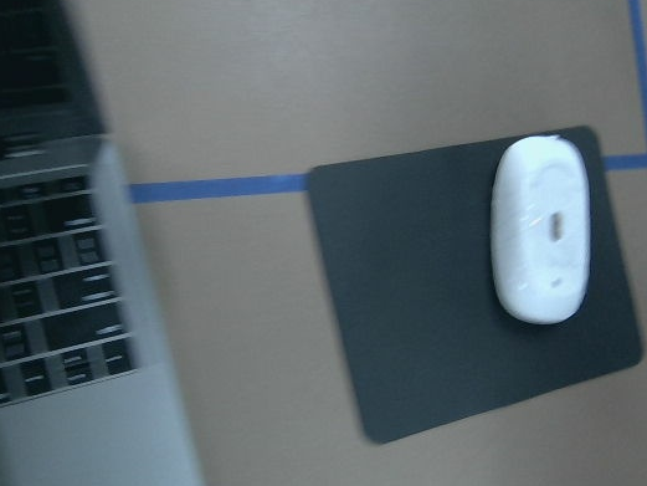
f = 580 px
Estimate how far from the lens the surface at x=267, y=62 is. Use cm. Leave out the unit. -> 32.0
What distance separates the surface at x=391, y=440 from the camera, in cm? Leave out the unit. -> 32.9
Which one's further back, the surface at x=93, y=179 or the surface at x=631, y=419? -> surface at x=631, y=419
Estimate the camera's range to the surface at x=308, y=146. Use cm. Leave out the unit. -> 32.5
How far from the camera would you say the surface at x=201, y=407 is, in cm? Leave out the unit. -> 29.8
